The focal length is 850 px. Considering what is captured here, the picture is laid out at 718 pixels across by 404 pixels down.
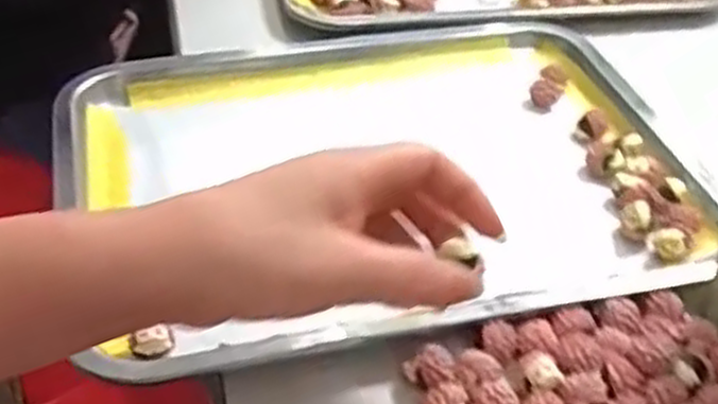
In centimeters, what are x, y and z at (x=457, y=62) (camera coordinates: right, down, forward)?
(6.9, -9.8, 59.9)

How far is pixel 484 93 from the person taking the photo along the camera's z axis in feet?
1.88

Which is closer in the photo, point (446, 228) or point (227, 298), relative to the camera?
point (227, 298)

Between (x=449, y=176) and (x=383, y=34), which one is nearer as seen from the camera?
(x=449, y=176)

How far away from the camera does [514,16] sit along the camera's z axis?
2.071ft

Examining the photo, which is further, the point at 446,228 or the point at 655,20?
the point at 655,20

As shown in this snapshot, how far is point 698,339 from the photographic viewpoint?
15.47 inches

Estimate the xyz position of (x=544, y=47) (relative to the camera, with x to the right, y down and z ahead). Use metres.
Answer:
(0.132, -0.111, 0.609)

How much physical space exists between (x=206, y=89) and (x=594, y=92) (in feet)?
0.85

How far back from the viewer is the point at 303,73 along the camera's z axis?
0.58 meters

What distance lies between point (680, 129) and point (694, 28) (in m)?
0.10

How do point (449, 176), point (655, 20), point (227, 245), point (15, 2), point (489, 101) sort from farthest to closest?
point (15, 2) → point (655, 20) → point (489, 101) → point (449, 176) → point (227, 245)

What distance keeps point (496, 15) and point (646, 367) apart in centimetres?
33.4

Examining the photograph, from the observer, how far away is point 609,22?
0.65 metres

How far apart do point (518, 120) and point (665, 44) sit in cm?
17.1

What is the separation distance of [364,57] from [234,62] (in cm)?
9.0

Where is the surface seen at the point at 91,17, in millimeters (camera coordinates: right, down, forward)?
(-339, -234, 1095)

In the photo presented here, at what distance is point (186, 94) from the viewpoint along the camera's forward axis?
22.20 inches

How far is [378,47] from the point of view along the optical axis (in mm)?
603

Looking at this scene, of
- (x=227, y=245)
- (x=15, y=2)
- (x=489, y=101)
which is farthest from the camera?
(x=15, y=2)

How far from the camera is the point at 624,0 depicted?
2.169 ft

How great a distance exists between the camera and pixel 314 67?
0.59m

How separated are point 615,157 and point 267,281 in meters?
0.28
